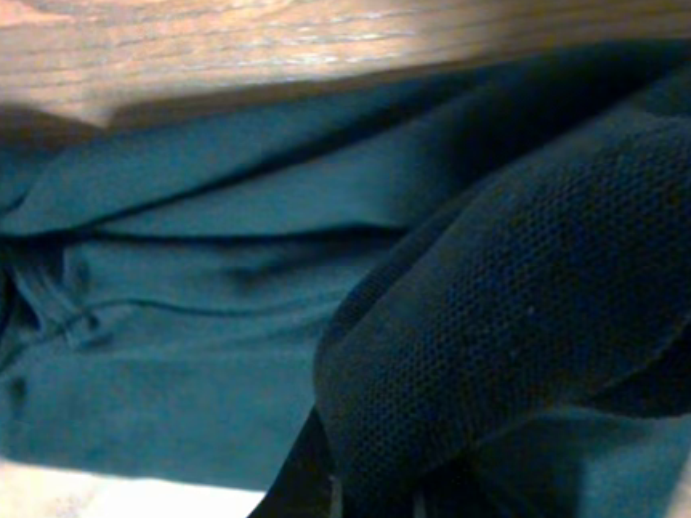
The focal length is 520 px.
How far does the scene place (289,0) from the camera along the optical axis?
0.158 metres

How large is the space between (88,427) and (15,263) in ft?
0.250

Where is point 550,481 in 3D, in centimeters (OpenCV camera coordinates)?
(7.5, 8.1, 18.5)

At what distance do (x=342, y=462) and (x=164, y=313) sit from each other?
0.445ft

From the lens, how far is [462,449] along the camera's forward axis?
72 millimetres

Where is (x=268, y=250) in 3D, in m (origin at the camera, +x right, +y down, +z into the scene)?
(-0.025, -0.003, 0.177)

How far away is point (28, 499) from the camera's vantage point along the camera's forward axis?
26.7 cm

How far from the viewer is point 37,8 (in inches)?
7.01

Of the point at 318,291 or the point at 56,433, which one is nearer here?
the point at 318,291

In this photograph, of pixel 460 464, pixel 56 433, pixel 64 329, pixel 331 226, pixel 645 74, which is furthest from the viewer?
pixel 56 433

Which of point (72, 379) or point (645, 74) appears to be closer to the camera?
point (645, 74)

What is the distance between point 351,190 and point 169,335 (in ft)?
0.285

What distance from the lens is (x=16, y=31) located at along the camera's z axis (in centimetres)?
18.3

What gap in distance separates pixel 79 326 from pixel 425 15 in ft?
0.532

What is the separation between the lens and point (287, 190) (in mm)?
167

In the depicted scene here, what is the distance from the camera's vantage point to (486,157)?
152mm

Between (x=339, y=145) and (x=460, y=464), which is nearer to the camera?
(x=460, y=464)

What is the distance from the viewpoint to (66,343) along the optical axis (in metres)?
0.203

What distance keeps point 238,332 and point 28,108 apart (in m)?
0.110

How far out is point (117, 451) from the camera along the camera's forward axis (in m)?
0.229

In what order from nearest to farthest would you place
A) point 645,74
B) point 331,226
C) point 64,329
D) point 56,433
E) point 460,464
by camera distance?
point 460,464 → point 645,74 → point 331,226 → point 64,329 → point 56,433

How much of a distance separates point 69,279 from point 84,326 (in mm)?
18

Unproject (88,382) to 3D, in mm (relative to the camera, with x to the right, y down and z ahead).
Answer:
(-102, 50, 218)
